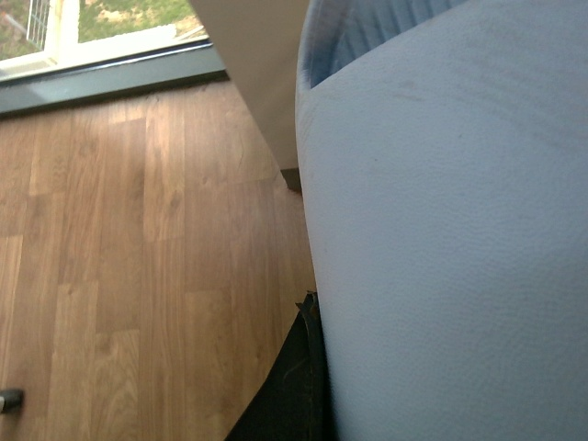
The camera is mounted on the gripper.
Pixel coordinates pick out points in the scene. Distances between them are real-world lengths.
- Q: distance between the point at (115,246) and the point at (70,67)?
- 19.8 inches.
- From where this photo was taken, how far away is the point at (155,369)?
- 30.1 inches.
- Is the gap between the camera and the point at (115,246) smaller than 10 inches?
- Nope.
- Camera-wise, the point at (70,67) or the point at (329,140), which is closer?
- The point at (329,140).
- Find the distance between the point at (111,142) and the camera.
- 36.7 inches.
